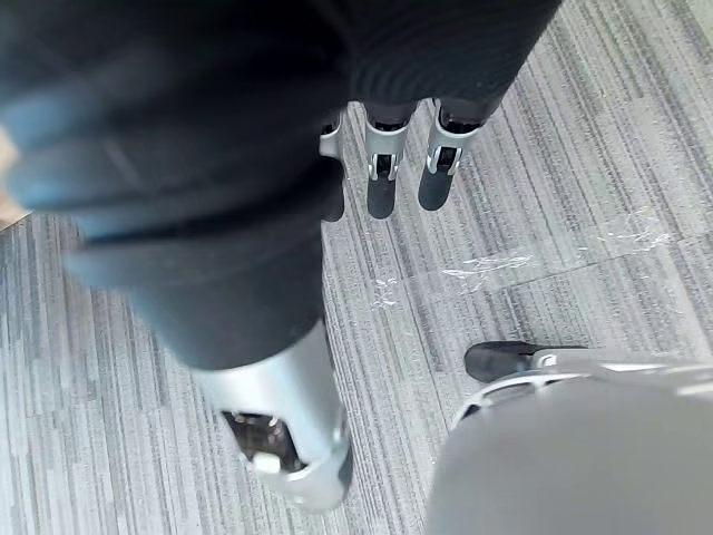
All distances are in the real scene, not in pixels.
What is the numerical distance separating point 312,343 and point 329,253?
54.3cm

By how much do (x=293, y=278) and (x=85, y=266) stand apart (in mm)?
41

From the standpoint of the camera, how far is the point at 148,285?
62 mm

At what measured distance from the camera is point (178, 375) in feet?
2.37

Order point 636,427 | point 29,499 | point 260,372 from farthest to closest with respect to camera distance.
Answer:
point 29,499, point 636,427, point 260,372

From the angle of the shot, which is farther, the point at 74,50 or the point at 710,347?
the point at 710,347

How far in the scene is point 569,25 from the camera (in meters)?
0.51

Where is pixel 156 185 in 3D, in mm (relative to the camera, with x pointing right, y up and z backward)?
(-29, 15, -52)

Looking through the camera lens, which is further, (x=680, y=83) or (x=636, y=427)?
(x=680, y=83)

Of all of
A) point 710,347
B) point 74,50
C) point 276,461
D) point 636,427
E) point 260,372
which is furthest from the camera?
point 710,347

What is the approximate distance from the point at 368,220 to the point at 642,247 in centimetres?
39.4

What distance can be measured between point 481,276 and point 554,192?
0.16m

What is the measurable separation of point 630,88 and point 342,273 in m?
0.50

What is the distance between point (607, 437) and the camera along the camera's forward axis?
6.96 inches

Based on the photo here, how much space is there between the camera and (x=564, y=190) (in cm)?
49.0

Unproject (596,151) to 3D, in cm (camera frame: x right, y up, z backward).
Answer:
(35.6, 18.4, -47.9)

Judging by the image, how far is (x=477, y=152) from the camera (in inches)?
21.29

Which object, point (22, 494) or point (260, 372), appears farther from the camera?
point (22, 494)

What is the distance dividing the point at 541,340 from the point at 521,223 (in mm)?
175

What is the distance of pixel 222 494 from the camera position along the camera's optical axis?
2.144 feet

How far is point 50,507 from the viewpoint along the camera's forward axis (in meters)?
0.85

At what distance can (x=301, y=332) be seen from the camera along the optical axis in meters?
0.06

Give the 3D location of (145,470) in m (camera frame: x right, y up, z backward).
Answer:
(-0.441, -0.417, -0.735)
